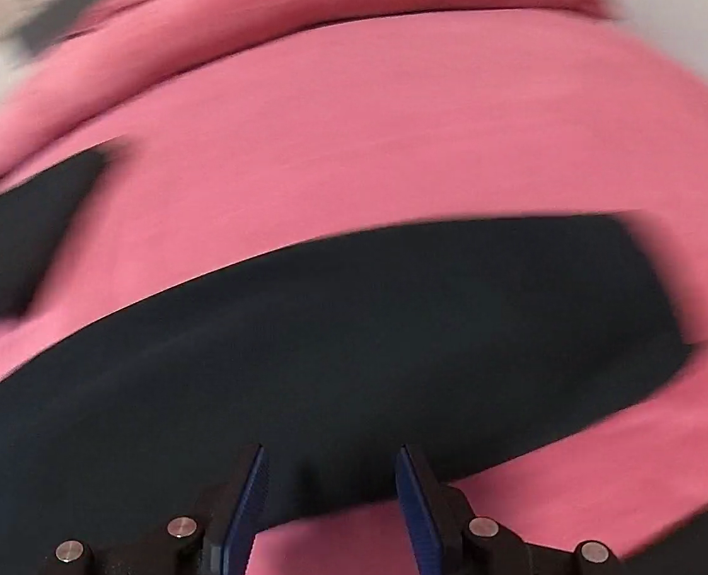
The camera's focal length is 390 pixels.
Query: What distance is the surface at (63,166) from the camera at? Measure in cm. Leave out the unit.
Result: 30.7
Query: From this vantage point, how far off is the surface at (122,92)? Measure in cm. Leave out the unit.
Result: 51.9
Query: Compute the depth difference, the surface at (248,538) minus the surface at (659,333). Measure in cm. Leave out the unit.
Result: -7.5
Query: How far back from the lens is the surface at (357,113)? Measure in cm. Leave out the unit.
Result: 30.4
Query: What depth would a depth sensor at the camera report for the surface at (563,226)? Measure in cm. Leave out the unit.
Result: 19.8
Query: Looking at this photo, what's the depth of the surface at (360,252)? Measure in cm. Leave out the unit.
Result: 19.7
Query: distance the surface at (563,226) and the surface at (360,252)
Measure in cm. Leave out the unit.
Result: 11.7
